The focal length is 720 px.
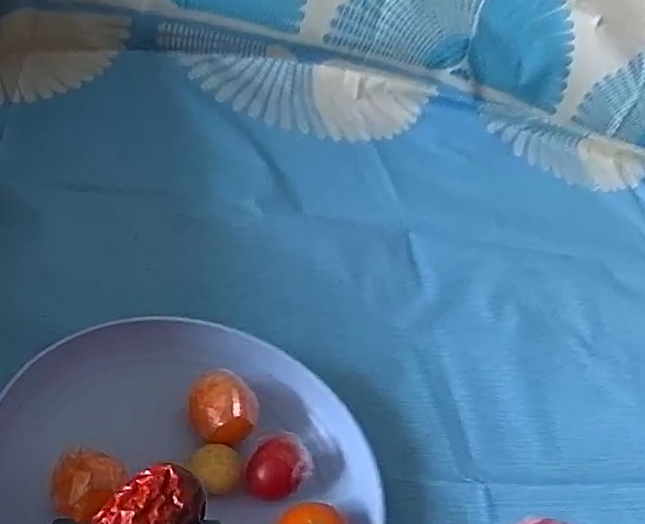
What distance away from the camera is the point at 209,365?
0.39 metres

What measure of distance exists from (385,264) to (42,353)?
26.6 cm

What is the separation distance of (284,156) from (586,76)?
1.256ft

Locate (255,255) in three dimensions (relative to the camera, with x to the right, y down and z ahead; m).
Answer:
(-0.045, -0.004, 0.486)

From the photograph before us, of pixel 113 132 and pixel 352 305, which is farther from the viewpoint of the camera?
pixel 113 132

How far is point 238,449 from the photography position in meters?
0.36

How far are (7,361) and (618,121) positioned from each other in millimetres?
699

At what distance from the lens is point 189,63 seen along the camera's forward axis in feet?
2.07

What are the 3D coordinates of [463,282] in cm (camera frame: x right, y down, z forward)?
(10.7, 1.3, 53.9)

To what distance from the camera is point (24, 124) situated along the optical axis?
0.52 m

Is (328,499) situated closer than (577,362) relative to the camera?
Yes

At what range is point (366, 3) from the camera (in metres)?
0.65

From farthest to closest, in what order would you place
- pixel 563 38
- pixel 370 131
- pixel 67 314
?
pixel 563 38 > pixel 370 131 > pixel 67 314

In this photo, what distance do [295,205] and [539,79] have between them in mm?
360

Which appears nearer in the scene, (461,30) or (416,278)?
(416,278)

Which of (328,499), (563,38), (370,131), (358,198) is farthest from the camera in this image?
(563,38)

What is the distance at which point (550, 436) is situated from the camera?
1.494 feet

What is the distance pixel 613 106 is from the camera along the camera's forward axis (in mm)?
764

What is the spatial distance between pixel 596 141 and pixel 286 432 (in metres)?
0.56

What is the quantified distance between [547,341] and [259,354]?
244 mm

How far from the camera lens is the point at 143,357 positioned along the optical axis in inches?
14.72

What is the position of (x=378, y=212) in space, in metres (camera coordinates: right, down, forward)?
(0.045, -0.039, 0.567)

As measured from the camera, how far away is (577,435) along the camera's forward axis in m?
0.46
